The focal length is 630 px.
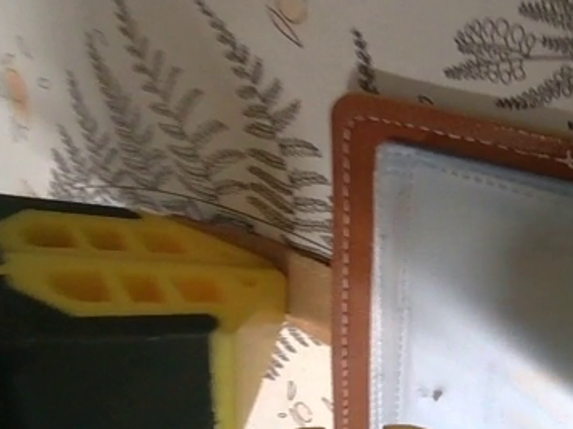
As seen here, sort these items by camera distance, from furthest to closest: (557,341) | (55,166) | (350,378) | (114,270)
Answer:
(55,166)
(350,378)
(114,270)
(557,341)

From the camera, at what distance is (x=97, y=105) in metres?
0.182

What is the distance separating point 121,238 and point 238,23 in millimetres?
52

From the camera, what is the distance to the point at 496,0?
0.093 metres

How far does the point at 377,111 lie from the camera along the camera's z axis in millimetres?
115

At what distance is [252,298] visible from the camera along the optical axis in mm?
132

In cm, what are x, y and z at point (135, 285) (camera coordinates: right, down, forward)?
(-2.9, 1.4, 12.3)

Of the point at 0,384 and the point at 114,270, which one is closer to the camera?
the point at 0,384

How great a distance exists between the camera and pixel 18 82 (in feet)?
0.685

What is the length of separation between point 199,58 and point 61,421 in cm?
8.2

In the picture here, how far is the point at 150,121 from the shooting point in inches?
6.57

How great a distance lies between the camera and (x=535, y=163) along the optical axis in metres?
0.094

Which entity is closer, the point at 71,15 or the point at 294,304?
the point at 294,304

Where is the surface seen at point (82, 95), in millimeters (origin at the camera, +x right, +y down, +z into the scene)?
(-58, -34, 185)

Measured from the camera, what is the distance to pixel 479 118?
0.102 metres

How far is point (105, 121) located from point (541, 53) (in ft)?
0.417

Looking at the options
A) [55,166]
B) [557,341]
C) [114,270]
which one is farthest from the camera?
[55,166]

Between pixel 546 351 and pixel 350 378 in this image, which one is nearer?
pixel 546 351

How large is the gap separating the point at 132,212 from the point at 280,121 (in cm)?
4.2

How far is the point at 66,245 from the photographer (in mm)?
132

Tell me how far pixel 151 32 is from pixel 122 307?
73 millimetres

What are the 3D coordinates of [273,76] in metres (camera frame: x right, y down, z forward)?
(-0.002, -0.029, 0.131)

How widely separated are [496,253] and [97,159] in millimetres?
131
